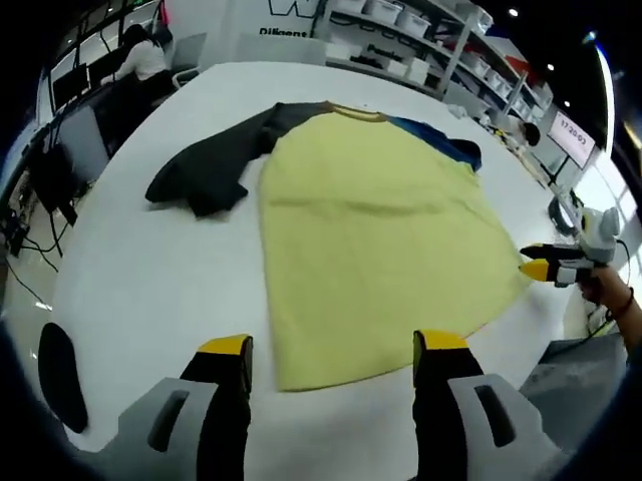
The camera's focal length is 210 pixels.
Along the camera's viewing axis, point [279, 301] is 13.8 centimetres out.
Seen from the camera, point [321, 410] lies at a depth of 10.2 centimetres.
Of point [240, 105] and point [198, 167], the camera is farther from point [240, 105].
The estimated distance from point [269, 107] to point [240, 105] is 5.8 centimetres.
Looking at point [424, 348] and point [388, 373], what sits nearer the lens is point [424, 348].
The distance between the lens and point [269, 107] is 31.8 centimetres.
The real-world distance between point [279, 301] and point [388, 373] is approximately 9.3 centimetres.
The distance separating point [198, 167] and point [321, 410] is roughly 22.6 centimetres.
